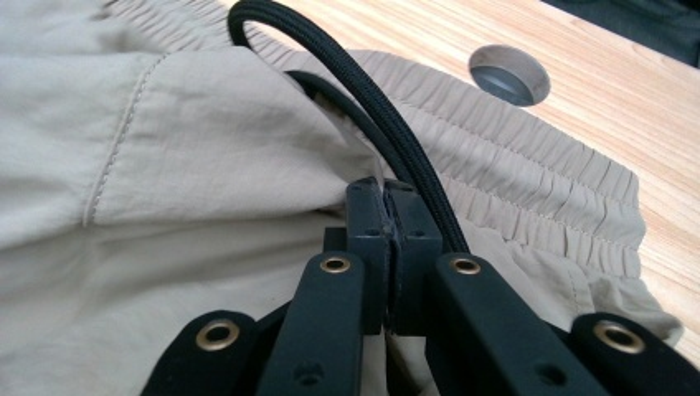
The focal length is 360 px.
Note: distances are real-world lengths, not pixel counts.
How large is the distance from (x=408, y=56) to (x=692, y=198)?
17.0cm

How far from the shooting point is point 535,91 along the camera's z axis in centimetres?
20.9

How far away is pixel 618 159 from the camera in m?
0.194

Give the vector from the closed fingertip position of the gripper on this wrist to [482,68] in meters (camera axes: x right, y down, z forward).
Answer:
(0.071, -0.084, 0.101)

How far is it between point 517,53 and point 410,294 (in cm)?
19.8

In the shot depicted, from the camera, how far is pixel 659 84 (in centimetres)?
22.6

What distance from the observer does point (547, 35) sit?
23.2 centimetres

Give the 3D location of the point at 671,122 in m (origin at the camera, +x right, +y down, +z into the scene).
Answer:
(0.191, -0.044, 0.212)

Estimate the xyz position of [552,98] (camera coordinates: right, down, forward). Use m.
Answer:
(0.118, -0.058, 0.208)

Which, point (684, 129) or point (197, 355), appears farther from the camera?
point (684, 129)

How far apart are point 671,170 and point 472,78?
119 mm

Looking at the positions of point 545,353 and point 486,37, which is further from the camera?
point 486,37

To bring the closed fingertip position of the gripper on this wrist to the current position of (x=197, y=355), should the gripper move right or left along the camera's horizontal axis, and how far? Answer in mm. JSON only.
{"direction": "left", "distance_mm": 32}

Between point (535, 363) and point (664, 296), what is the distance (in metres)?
0.163

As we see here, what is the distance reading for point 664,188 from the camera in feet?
0.621

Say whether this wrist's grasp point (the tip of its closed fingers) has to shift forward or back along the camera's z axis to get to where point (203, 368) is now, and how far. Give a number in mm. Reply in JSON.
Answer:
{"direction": "back", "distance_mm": 61}

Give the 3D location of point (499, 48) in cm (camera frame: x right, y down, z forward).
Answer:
(9.3, -9.2, 22.1)

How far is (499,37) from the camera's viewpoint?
0.225 m

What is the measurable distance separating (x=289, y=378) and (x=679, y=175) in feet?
0.791

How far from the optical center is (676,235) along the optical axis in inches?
6.99

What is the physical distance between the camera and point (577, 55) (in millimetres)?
228

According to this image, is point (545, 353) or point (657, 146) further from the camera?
point (657, 146)

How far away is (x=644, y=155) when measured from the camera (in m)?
0.198

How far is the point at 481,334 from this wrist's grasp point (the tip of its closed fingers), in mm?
58

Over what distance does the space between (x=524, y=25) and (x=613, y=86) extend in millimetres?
67
